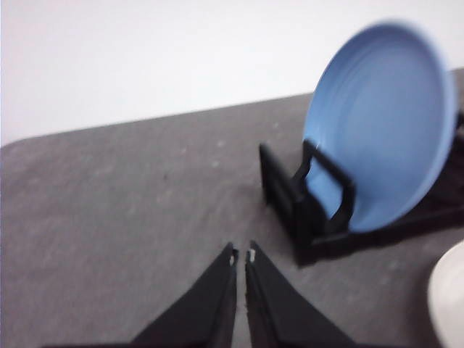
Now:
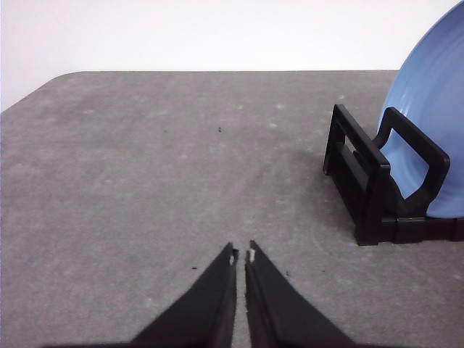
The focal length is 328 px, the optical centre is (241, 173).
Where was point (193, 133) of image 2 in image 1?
[140, 185]
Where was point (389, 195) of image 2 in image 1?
[318, 217]
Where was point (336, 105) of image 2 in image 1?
[261, 144]
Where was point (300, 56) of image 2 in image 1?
[234, 91]
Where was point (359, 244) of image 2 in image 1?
[299, 267]
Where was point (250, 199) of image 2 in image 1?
[198, 242]
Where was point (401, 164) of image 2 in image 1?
[325, 186]
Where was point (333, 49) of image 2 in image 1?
[263, 81]
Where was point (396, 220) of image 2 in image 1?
[325, 239]
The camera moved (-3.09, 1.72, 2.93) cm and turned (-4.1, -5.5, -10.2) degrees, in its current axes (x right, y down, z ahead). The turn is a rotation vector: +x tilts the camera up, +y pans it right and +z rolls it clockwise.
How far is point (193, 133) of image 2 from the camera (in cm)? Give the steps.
Same point in image 1: (140, 185)
Lens distortion: small
Corrected for the turn = (140, 185) rotated by (4.1, 5.5, 10.2) degrees = (175, 147)
Shift in x = 175 − 193 = -18 px
Pixels from centre = 175 − 241 = -66 px
Depth = (focal length × move right − pixels from centre × move ahead) ÷ shift = (328 × (-3.09) − (-66) × 2.93) ÷ (-18) = (-1013.52 − (-193.38)) ÷ (-18) = -820.14 ÷ (-18) = 45.6 cm
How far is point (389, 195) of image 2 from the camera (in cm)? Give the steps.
Same point in image 1: (318, 217)
Lens distortion: small
Corrected for the turn = (318, 217) rotated by (4.1, 5.5, 10.2) degrees = (344, 210)
Shift in x = 344 − 389 = -45 px
Pixels from centre = 344 − 241 = 103 px
Depth = (focal length × move right − pixels from centre × move ahead) ÷ shift = (328 × (-3.09) − 103 × 2.93) ÷ (-45) = (-1013.52 − 301.79) ÷ (-45) = -1315.31 ÷ (-45) = 29.2 cm
